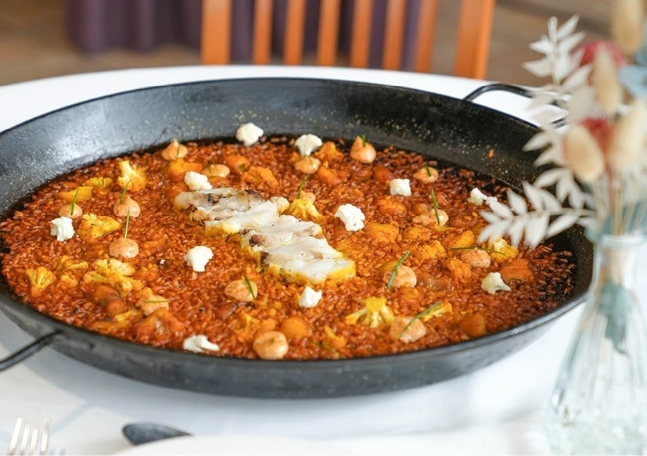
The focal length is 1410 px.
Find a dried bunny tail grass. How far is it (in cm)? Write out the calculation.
Position in the image: (606, 82)
Endpoints: (601, 48), (612, 116)
Apparent size = √((612 - 601)² + (116 - 48)²) = 69 px
Actual size ≈ 4.1 cm
Depth = focal length × actual size / apparent size = 1410 × 4.1 / 69 = 83.8 cm
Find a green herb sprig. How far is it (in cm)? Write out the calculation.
Position in the image: (419, 317)
Endpoints: (398, 335), (440, 301)
Apparent size = √((440 - 398)² + (335 - 301)²) = 54 px
Actual size ≈ 4.2 cm
Depth = focal length × actual size / apparent size = 1410 × 4.2 / 54 = 109.7 cm
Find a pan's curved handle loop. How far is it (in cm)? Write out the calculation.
Position in the image: (510, 90)
Endpoints: (479, 87), (565, 117)
Apparent size = √((565 - 479)² + (117 - 87)²) = 91 px
Actual size ≈ 8.6 cm
Depth = focal length × actual size / apparent size = 1410 × 8.6 / 91 = 133.3 cm
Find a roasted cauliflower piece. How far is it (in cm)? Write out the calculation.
Position in the image: (113, 275)
Endpoints: (88, 271), (141, 283)
Apparent size = √((141 - 88)² + (283 - 271)²) = 54 px
Actual size ≈ 4.4 cm
Depth = focal length × actual size / apparent size = 1410 × 4.4 / 54 = 114.9 cm
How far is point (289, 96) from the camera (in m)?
1.430
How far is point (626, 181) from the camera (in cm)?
86.5
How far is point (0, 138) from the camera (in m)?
1.267
